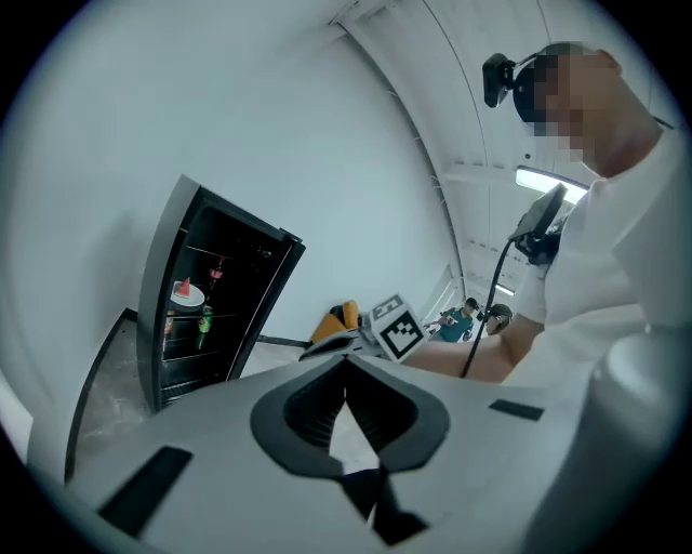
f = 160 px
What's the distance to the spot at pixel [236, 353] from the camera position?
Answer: 62.6 centimetres
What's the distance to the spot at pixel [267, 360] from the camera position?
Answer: 124.7 centimetres
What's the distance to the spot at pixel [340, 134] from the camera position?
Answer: 104.1 centimetres
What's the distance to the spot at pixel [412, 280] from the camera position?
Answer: 267.0 centimetres
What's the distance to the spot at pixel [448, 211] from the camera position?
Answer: 248.6 centimetres
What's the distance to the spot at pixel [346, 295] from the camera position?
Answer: 185.1 centimetres
